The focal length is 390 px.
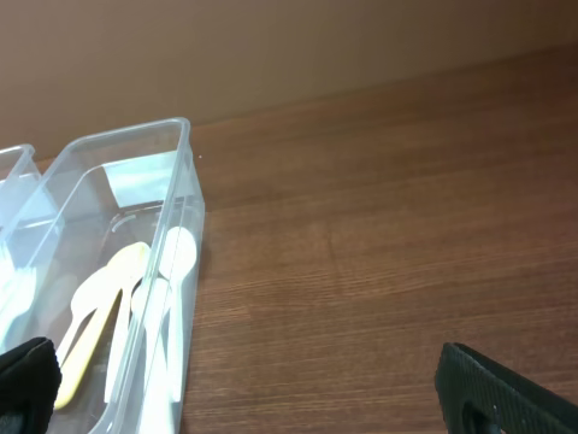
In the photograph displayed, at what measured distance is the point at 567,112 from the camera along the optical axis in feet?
1.567

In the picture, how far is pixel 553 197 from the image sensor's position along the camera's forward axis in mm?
370

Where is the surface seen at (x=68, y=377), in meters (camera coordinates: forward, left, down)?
(0.268, 0.161, 0.118)

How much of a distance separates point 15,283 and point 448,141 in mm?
471

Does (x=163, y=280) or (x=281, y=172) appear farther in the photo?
(x=281, y=172)

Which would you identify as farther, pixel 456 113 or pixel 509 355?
pixel 456 113

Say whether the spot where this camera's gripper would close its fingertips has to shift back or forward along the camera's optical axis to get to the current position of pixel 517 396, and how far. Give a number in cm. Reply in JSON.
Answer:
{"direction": "back", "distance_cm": 2.2}

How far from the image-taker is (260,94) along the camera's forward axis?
23.40 inches

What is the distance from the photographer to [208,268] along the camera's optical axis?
353 mm

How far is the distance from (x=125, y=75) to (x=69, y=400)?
447 millimetres

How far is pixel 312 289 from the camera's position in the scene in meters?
0.318

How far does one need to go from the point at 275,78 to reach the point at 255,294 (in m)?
0.376

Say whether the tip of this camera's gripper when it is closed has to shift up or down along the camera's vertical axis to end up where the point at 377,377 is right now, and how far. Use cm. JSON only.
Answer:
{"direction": "down", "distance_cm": 6.8}

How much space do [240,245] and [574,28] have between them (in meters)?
0.600

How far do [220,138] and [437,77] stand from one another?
0.337 metres

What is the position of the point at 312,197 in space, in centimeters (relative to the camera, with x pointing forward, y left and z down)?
(41.7, -2.3, -2.1)

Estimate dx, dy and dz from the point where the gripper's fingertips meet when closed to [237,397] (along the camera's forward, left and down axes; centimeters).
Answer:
(16.1, 2.4, 8.4)

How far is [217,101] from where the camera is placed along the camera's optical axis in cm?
59.0

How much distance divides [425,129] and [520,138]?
0.321ft

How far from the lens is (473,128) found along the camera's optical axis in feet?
1.570

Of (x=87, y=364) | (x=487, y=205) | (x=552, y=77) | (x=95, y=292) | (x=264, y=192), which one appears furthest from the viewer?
(x=552, y=77)

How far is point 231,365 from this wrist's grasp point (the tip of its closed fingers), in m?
0.195

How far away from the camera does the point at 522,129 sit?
0.464m

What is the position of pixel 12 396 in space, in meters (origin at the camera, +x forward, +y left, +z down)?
(0.072, 0.055, 0.036)

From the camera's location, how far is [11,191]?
1.170ft

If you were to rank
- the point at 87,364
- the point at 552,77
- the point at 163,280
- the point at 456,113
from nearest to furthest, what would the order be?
the point at 163,280, the point at 87,364, the point at 456,113, the point at 552,77

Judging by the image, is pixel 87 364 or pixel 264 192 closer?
pixel 87 364
